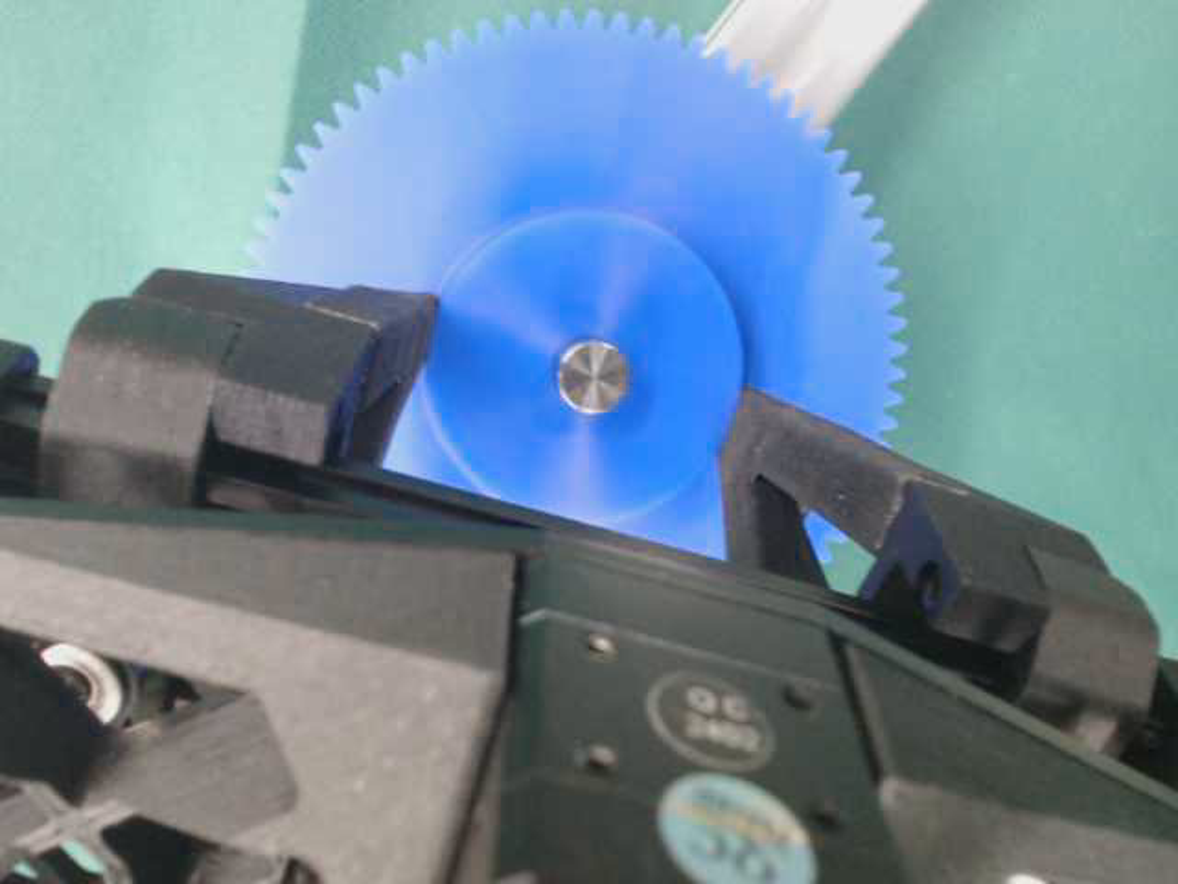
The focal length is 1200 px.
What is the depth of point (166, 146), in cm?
22.5
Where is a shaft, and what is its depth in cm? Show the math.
Pixel: (593, 376)
Edge pixels: (593, 339), (593, 415)
Size in pixels = 415 − 339 = 76 px
True size ≈ 1.1 cm
Distance = focal length × true size ÷ size in pixels = 1200 × 1.1 ÷ 76 = 17.4 cm
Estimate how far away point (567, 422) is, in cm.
18.0
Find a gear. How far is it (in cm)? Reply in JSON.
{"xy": [589, 168], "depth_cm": 17.7}
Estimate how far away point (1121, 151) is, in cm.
23.6
